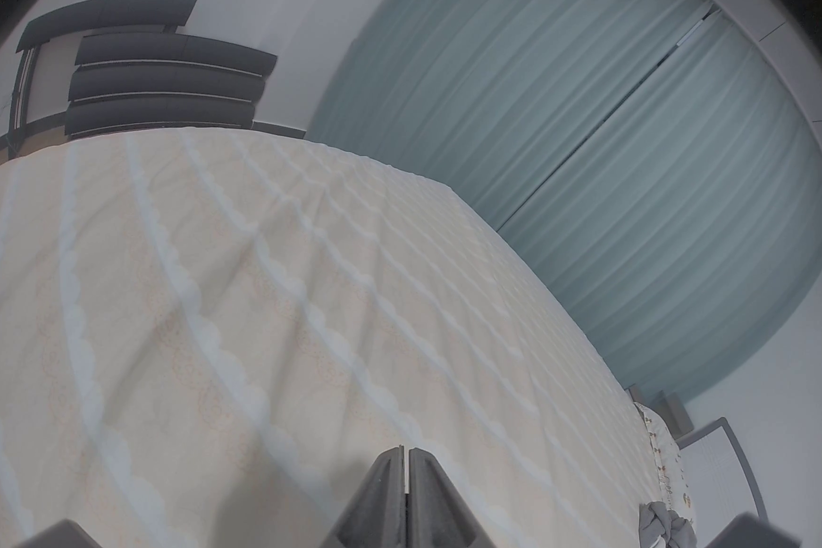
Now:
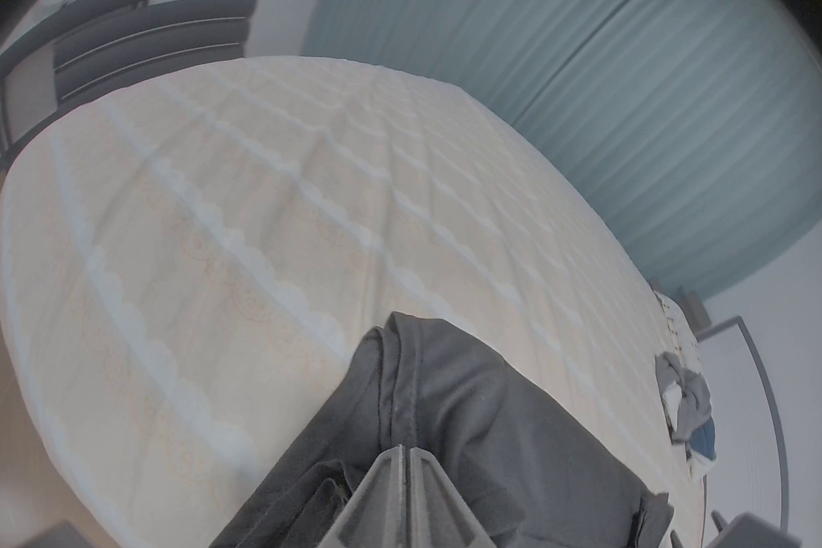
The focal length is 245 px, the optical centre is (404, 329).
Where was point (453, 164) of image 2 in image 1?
[410, 327]
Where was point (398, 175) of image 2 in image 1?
[293, 388]
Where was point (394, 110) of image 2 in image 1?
[350, 227]
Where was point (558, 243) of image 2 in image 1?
[544, 423]
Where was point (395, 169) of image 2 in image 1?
[292, 372]
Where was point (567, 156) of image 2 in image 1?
[553, 265]
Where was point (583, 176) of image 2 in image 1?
[567, 286]
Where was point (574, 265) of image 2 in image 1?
[560, 451]
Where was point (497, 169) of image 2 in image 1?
[477, 315]
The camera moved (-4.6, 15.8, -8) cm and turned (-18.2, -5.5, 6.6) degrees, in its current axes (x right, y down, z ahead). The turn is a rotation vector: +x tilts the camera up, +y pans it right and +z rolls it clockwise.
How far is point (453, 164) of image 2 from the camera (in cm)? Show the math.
Same point in image 1: (410, 327)
Lens distortion: too large to triangulate
Depth by eye ≈ 30.8 cm
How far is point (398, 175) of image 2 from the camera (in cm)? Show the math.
Same point in image 1: (293, 388)
Lens distortion: too large to triangulate
Depth by eye ≈ 23.2 cm
